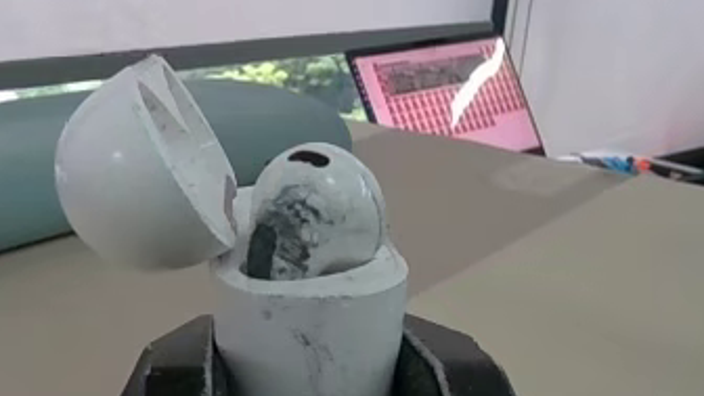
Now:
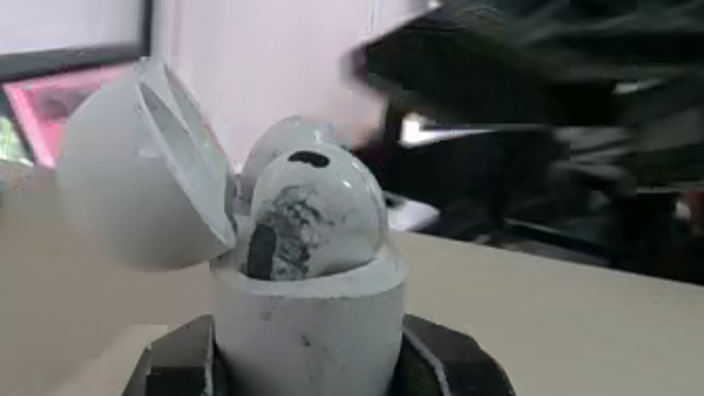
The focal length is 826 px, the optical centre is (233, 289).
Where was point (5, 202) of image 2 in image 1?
hidden
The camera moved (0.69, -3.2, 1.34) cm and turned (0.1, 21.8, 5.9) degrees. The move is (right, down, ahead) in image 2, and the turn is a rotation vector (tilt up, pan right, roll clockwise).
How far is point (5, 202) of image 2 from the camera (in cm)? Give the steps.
Match in image 1: hidden, so can't triangulate
Depth ~ 61.8 cm
